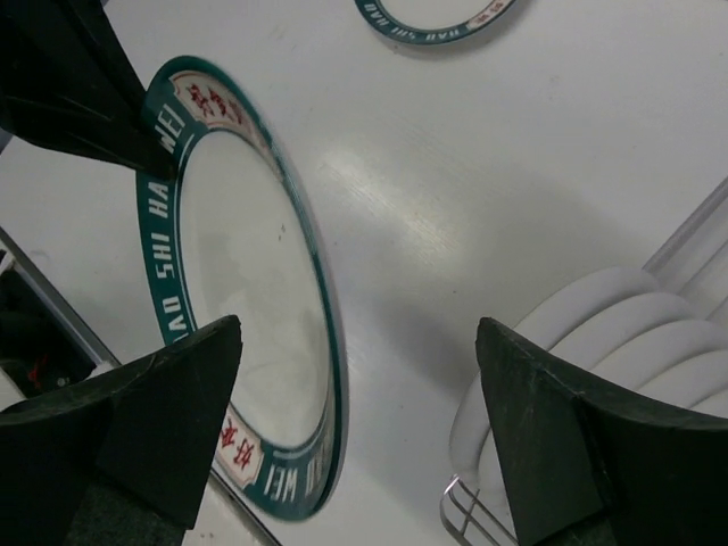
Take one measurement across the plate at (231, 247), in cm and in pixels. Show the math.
Actual span ≈ 18.8 cm
Edges: (177, 58), (305, 518)
Span in pixels = sqrt((305 - 177)^2 + (518 - 58)^2) = 477 px
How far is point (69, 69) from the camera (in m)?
0.198
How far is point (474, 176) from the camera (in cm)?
45.3
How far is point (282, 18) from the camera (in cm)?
53.9
